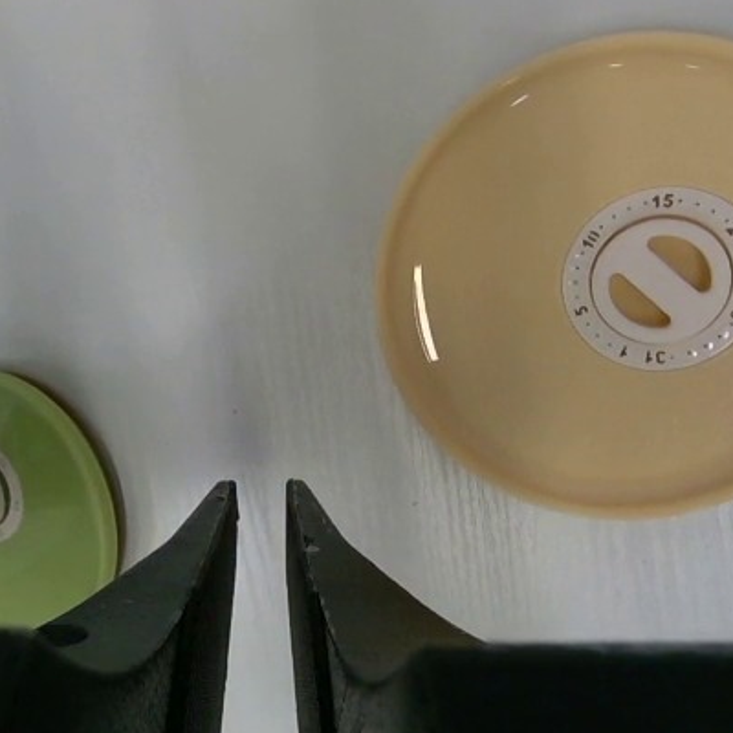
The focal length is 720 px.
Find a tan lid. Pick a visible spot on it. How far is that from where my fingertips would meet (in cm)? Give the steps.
Where the fingertips would meet: pixel (256, 490), depth ≈ 14.9 cm
Tan lid: pixel (618, 281), depth ≈ 17.2 cm
Ahead = object depth − fingertip depth = 17.2 − 14.9 = 2.3 cm
Right of the fingertips ≈ 8.6 cm
Down from the fingertips ≈ -4.7 cm
Straight-line distance = √(ahead² + right² + down²) = √(2.3² + 8.6² + (-4.7)²) = 10.1 cm
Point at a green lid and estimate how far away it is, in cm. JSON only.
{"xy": [37, 556], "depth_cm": 27.9}
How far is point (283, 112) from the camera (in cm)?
21.1
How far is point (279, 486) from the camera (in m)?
0.234
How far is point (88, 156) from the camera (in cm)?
24.4
